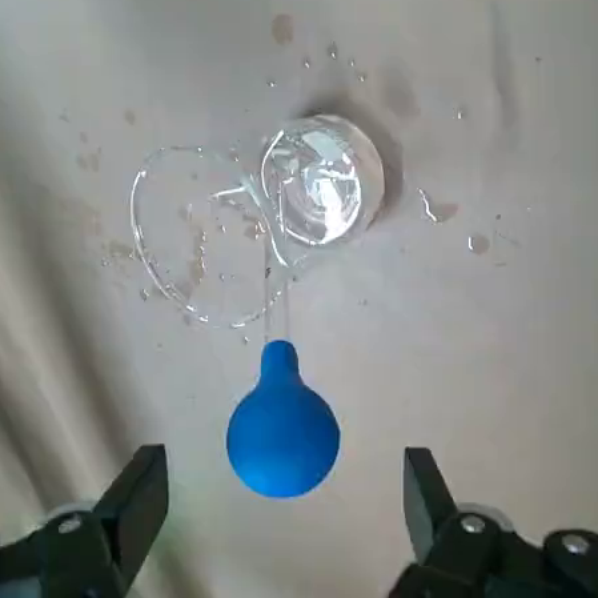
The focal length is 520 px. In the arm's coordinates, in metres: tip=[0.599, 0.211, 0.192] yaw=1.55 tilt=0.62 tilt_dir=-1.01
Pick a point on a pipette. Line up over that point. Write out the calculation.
Pipette: at (284, 432)
Where the gripper would land: (287, 461)
Gap right in the image ~ 0.003 m
Gap up in the image ~ 0.017 m
Image right, in the arm's axes = (cos(yaw), sin(yaw)) = (cos(1.55), sin(1.55)) = (0.021, 1.000)
Image up, in the arm's axes = (-sin(yaw), cos(yaw)) = (-1.000, 0.021)
Move = gap right * image right + gap up * image up = 0.003 * (0.021, 1.000) + 0.017 * (-1.000, 0.021) = (-0.017, 0.003) m
Target = tip + move = (0.599, 0.211) + (-0.017, 0.003) = (0.582, 0.214) m
Length of the move = sqrt((-0.017)**2 + 0.003**2) = 0.017 m
Already lined up (within 0.02 m)? 0.017 < 0.02, so yes
